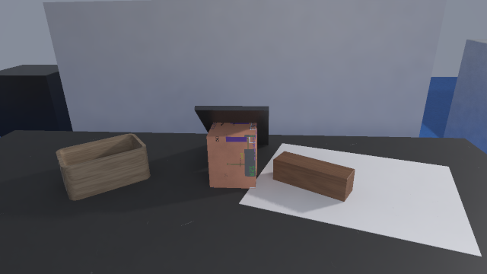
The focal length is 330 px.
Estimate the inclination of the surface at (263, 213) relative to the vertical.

89 degrees

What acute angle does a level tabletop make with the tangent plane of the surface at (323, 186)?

90 degrees

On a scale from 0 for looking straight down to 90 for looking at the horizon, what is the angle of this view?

67 degrees

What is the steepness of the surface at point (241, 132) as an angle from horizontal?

0 degrees

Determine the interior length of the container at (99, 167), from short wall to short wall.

137mm

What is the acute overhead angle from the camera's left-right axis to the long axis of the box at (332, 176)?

35 degrees

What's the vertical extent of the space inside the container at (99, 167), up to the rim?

60mm

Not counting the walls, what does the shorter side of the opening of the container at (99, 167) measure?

83mm

